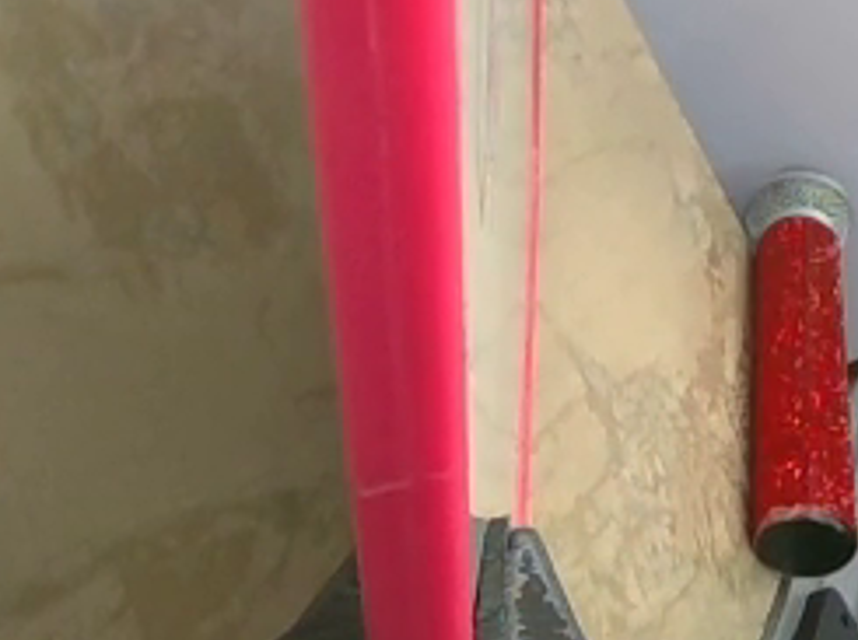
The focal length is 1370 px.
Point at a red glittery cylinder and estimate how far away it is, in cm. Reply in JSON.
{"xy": [796, 222], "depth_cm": 64.0}
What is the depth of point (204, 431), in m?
0.295
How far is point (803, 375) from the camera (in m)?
0.567
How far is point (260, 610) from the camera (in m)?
0.287
